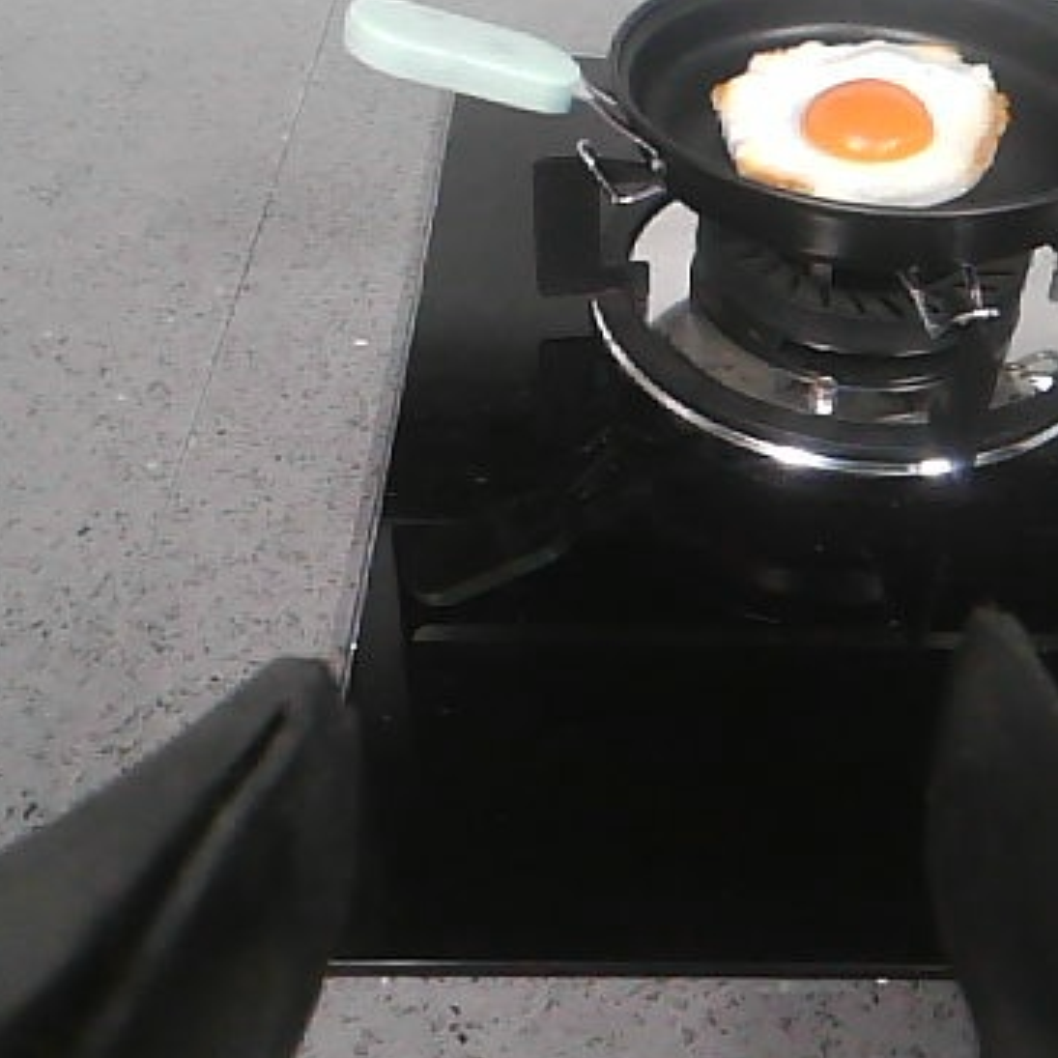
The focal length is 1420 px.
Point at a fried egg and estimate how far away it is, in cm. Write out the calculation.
Position in the image: (853, 123)
Edges: (718, 112), (1002, 130)
Span in the image = sqrt((1002 - 718)^2 + (130 - 112)^2) = 285 px
True span: about 8.8 cm
Distance = focal length * true span / span in the image = 1420 * 8.8 / 285 = 43.8 cm
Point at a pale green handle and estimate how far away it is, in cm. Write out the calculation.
Position in the image: (427, 44)
Edges: (347, 23), (581, 88)
Span in the image = sqrt((581 - 347)^2 + (88 - 23)^2) = 243 px
True span: about 6.5 cm
Distance = focal length * true span / span in the image = 1420 * 6.5 / 243 = 38.0 cm
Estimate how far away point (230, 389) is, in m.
0.446
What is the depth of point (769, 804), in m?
0.341
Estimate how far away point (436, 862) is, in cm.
32.6
